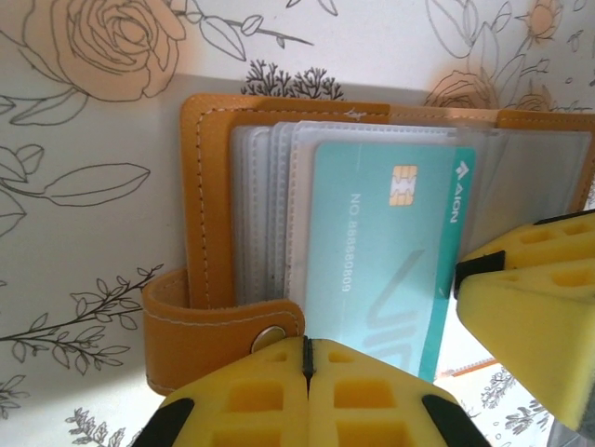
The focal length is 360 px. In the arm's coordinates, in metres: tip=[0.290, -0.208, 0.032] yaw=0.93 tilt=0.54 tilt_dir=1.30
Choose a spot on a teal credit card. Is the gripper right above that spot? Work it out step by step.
Teal credit card: pixel (381, 251)
Going straight down, the gripper lands at: (277, 325)
Offset right in the image ≈ 0.026 m
Offset up in the image ≈ 0.023 m
Image right, in the arm's axes = (cos(yaw), sin(yaw)) = (cos(0.93), sin(0.93)) = (0.598, 0.802)
Image up, in the arm's axes = (-sin(yaw), cos(yaw)) = (-0.802, 0.598)
Move = offset right × image right + offset up × image up = 0.026 × (0.598, 0.802) + 0.023 × (-0.802, 0.598) = (-0.003, 0.035) m
New position = tip + move = (0.290, -0.208) + (-0.003, 0.035) = (0.287, -0.173) m
Length of the move = √((-0.003)² + 0.035²) = 0.035 m
Lined up (within 0.02 m)? 0.035 ≥ 0.02, so no
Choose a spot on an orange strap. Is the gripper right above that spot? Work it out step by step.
Orange strap: pixel (223, 326)
Going straight down, the gripper lands at: (277, 325)
Offset right in the image ≈ -0.021 m
Offset up in the image ≈ 0.014 m
Image right, in the arm's axes = (cos(yaw), sin(yaw)) = (cos(0.93), sin(0.93)) = (0.598, 0.802)
Image up, in the arm's axes = (-sin(yaw), cos(yaw)) = (-0.802, 0.598)
Move = offset right × image right + offset up × image up = -0.021 × (0.598, 0.802) + 0.014 × (-0.802, 0.598) = (-0.024, -0.008) m
New position = tip + move = (0.290, -0.208) + (-0.024, -0.008) = (0.266, -0.216) m
Length of the move = √((-0.024)² + (-0.008)²) = 0.025 m
Lined up (within 0.02 m)? 0.025 ≥ 0.02, so no
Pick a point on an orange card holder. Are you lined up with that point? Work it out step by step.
Orange card holder: pixel (209, 186)
Going straight down, the gripper lands at: (277, 325)
Offset right in the image ≈ -0.018 m
Offset up in the image ≈ 0.045 m
Image right, in the arm's axes = (cos(yaw), sin(yaw)) = (cos(0.93), sin(0.93)) = (0.598, 0.802)
Image up, in the arm's axes = (-sin(yaw), cos(yaw)) = (-0.802, 0.598)
Move = offset right × image right + offset up × image up = -0.018 × (0.598, 0.802) + 0.045 × (-0.802, 0.598) = (-0.047, 0.012) m
New position = tip + move = (0.290, -0.208) + (-0.047, 0.012) = (0.243, -0.196) m
Length of the move = √((-0.047)² + 0.012²) = 0.049 m
Lined up (within 0.02 m)? 0.049 ≥ 0.02, so no
